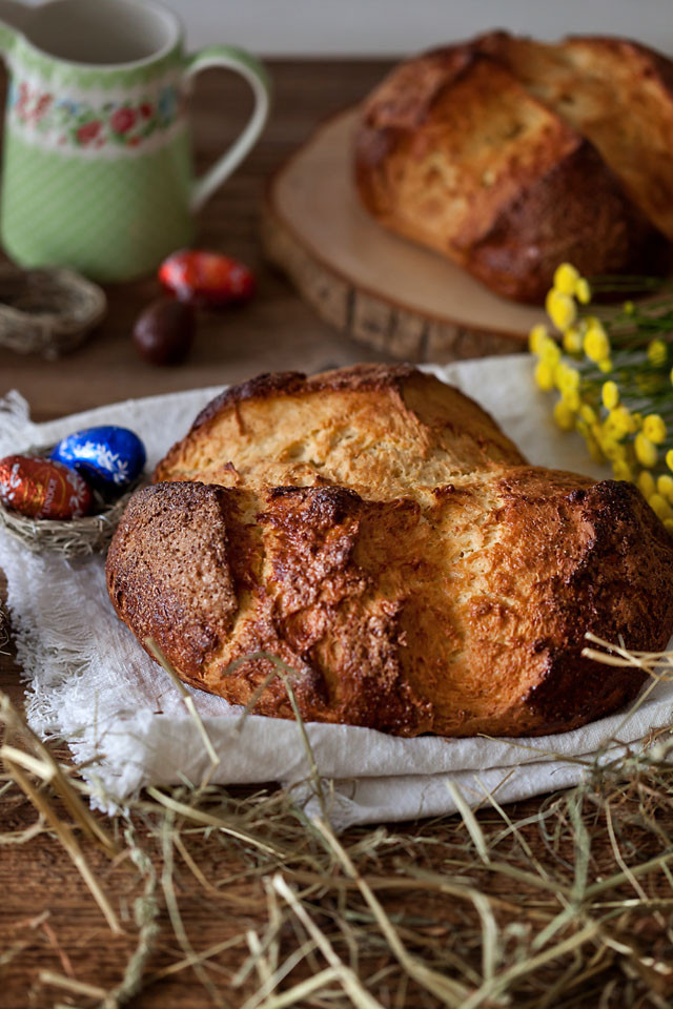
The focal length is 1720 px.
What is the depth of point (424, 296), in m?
0.763
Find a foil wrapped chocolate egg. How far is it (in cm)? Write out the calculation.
Position in the image: (206, 279)
Endpoints: (159, 269), (255, 287)
Apparent size = √((255 − 159)² + (287 − 269)²) = 98 px
Real size ≈ 4.4 cm
Distance = focal length × real size / apparent size = 1720 × 4.4 / 98 = 77.2 cm
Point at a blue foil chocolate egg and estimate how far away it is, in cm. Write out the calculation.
Position in the image: (103, 456)
Endpoints: (56, 447), (144, 465)
Apparent size = √((144 − 56)² + (465 − 447)²) = 90 px
Real size ≈ 3.3 cm
Distance = focal length × real size / apparent size = 1720 × 3.3 / 90 = 63.1 cm
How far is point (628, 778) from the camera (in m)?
0.569
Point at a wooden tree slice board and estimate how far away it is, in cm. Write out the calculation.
Position in the image: (375, 264)
Endpoints: (272, 178), (510, 352)
Apparent size = √((510 − 272)² + (352 − 178)²) = 295 px
Real size ≈ 13.3 cm
Distance = focal length × real size / apparent size = 1720 × 13.3 / 295 = 77.5 cm
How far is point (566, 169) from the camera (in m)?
0.733
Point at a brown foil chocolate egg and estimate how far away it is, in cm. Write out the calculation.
Position in the image: (164, 332)
Endpoints: (149, 362), (180, 302)
Apparent size = √((180 − 149)² + (362 − 302)²) = 68 px
Real size ≈ 2.9 cm
Distance = focal length × real size / apparent size = 1720 × 2.9 / 68 = 73.4 cm
